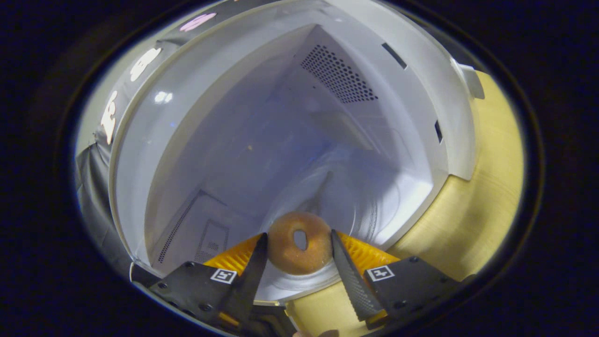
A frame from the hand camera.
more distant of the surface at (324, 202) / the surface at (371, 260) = the surface at (324, 202)
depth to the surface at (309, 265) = 10.2 cm
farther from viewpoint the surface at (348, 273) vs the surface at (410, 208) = the surface at (410, 208)
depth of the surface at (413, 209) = 11.0 cm
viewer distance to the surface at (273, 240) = 12.0 cm
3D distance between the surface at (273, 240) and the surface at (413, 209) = 13.8 cm
